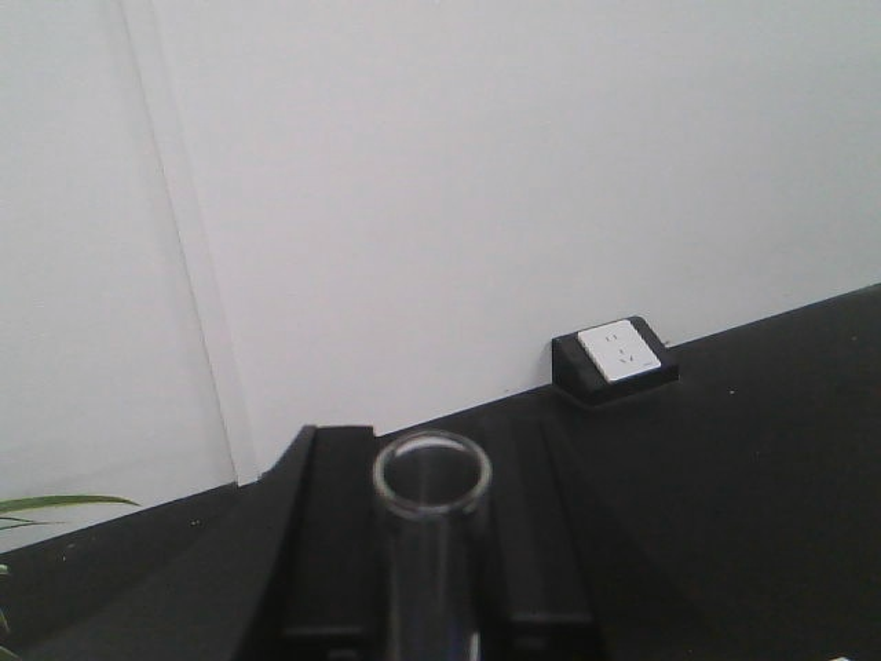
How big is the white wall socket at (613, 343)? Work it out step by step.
True size ≈ 8.2 cm
Endpoints: (600, 325), (635, 373)
Size in the image = √((635 - 600)² + (373 - 325)²) = 59 px
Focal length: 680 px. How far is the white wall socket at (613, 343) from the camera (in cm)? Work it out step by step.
Distance = focal length · true size / size in the image = 680 · 8.2 / 59 = 94.5 cm
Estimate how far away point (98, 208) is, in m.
0.67
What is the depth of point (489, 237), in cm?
85.9
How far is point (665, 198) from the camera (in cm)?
95.5
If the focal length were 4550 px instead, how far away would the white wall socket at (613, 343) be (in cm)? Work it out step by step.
Distance = focal length · true size / size in the image = 4550 · 8.2 / 59 = 632.4 cm
